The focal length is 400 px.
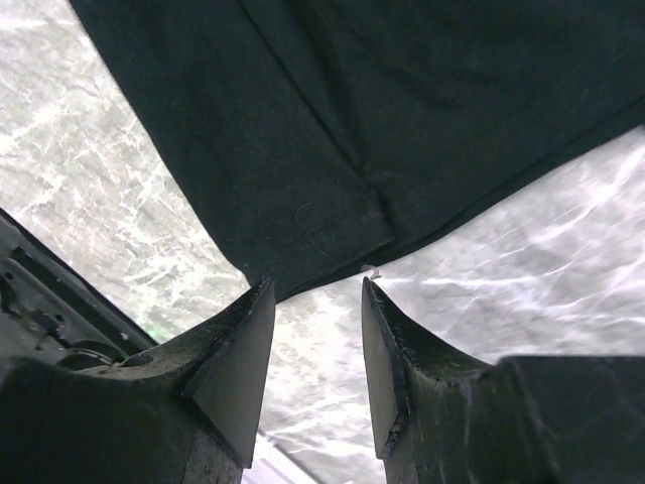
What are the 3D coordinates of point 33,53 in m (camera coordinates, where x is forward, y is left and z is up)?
(0.196, 0.149, 0.093)

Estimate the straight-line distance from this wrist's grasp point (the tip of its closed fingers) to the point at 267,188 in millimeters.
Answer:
65

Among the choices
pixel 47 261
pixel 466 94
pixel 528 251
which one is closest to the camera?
pixel 466 94

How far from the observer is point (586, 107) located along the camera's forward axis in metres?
0.154

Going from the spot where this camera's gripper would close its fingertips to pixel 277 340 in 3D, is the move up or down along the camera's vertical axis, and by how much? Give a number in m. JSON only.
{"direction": "down", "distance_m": 0.042}

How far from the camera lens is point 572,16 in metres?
0.143

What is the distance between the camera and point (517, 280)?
0.192m

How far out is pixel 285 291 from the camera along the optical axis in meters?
0.215

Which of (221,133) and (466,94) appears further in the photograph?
(221,133)

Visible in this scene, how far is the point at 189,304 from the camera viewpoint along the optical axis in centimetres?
24.2

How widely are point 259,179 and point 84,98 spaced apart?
0.102 metres

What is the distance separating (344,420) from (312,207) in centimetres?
14.8

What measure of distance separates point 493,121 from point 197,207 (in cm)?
14.6

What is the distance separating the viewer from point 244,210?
0.652ft

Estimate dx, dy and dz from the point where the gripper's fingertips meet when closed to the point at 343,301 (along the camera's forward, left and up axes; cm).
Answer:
(6.8, -1.2, -1.5)

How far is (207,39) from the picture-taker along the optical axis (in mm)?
168

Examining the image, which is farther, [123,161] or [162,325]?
[162,325]

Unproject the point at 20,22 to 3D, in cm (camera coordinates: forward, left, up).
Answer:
(19.1, 15.1, 10.6)

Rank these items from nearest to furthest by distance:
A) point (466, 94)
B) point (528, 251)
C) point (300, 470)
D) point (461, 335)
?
1. point (466, 94)
2. point (528, 251)
3. point (461, 335)
4. point (300, 470)

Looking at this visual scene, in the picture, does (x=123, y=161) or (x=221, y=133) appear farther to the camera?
(x=123, y=161)

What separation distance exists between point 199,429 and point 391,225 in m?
0.136

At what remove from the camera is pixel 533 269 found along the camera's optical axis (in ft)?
0.616

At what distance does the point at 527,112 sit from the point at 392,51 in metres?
0.060

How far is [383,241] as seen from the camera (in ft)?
0.622

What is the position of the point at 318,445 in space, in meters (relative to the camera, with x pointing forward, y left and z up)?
(0.269, 0.008, -0.140)

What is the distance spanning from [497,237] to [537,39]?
0.083 metres

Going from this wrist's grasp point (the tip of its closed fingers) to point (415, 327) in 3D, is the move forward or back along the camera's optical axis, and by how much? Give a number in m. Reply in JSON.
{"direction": "back", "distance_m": 0.051}
